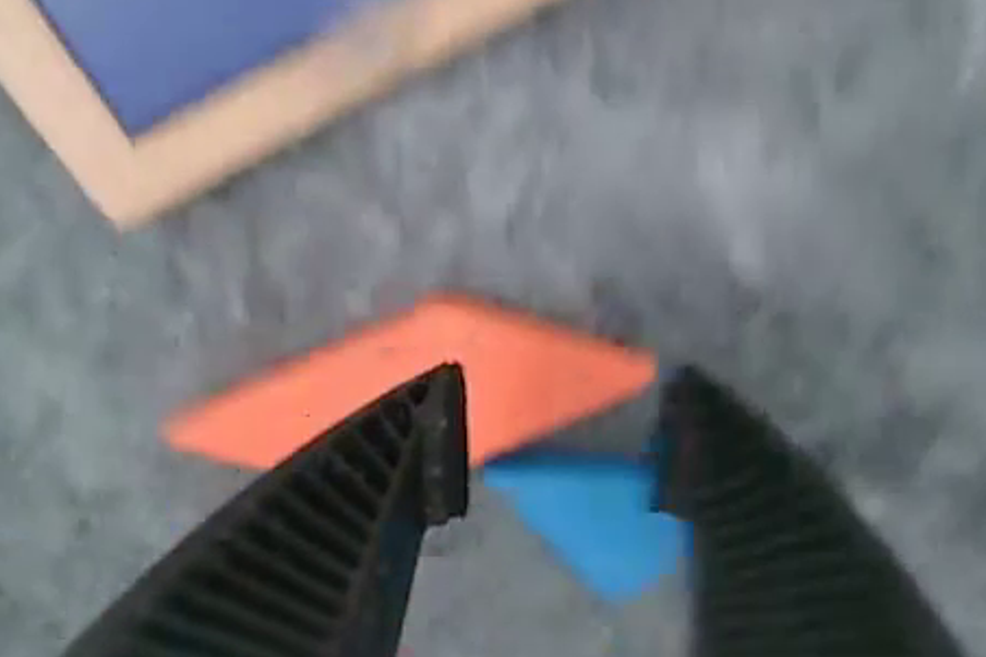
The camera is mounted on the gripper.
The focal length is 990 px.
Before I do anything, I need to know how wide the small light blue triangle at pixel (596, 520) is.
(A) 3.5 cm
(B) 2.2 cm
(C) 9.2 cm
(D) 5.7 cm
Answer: (B)
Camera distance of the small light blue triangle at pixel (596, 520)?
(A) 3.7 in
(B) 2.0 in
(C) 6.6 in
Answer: (C)
